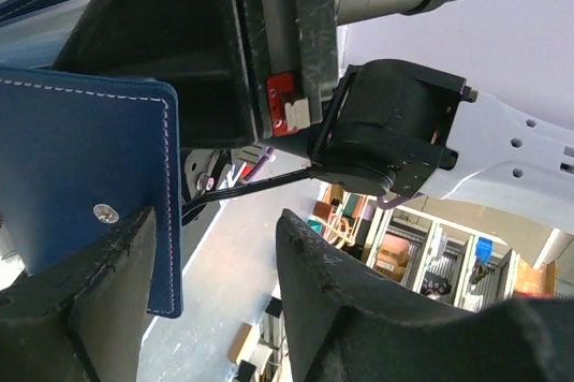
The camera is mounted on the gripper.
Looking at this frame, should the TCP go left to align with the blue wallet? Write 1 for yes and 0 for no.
1
